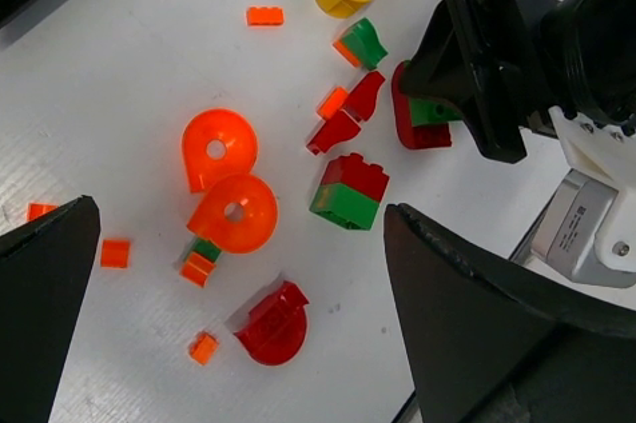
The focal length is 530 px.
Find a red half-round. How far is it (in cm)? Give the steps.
Pixel: (275, 323)
Opposite edges: (249, 354), (306, 297)
Span in the image = sqrt((306 - 249)**2 + (354 - 297)**2) = 81 px
True span ~ 4.8 cm
Distance from the camera = focal length * true span / span in the image = 530 * 4.8 / 81 = 31.4 cm
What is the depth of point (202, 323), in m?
0.322
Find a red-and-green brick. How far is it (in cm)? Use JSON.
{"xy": [350, 190], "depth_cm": 33.1}
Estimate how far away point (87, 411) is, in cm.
29.6
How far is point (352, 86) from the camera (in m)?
0.375
